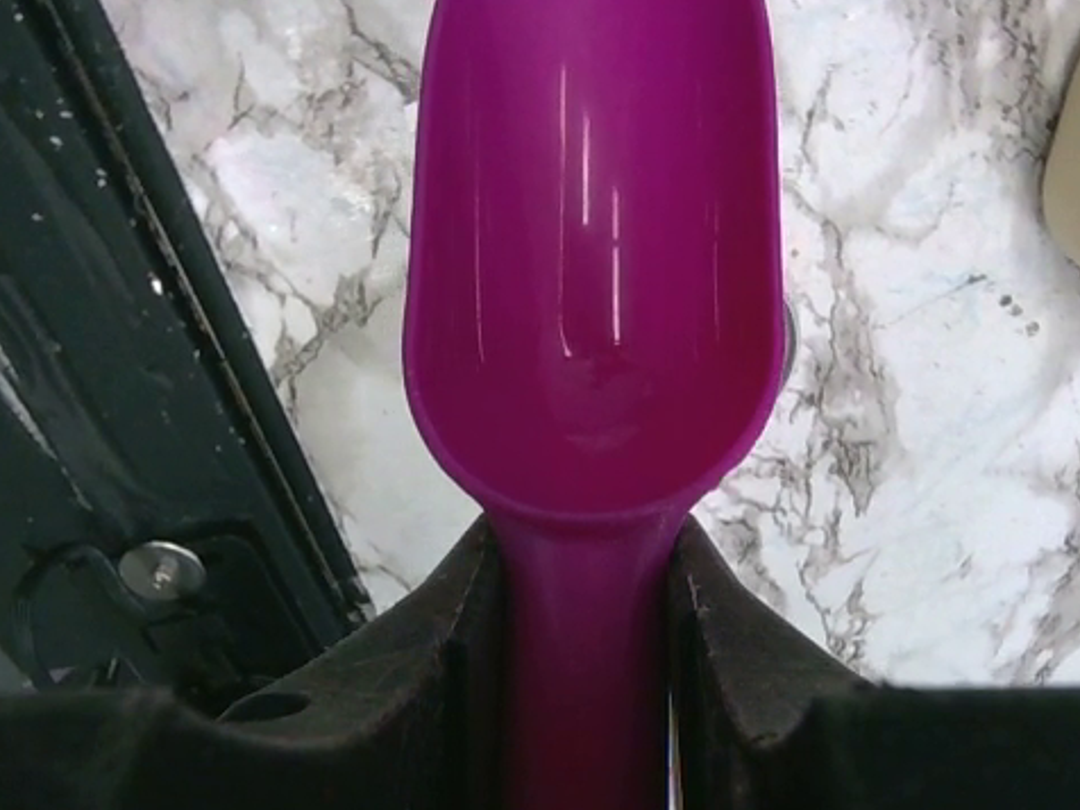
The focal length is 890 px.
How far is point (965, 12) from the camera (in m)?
0.26
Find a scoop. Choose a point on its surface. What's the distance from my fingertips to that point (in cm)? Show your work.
Where the fingertips would meet: pixel (600, 527), depth ≈ 14.9 cm
Scoop: pixel (595, 200), depth ≈ 15.0 cm
Ahead = object depth - fingertip depth = 15.0 - 14.9 = 0.1 cm
Right of the fingertips ≈ -0.1 cm
Down from the fingertips ≈ -5.5 cm
Distance = √(ahead² + right² + down²) = √(0.1² + (-0.1)² + (-5.5)²) = 5.5 cm
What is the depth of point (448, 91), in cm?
14.9
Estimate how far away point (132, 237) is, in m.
0.27
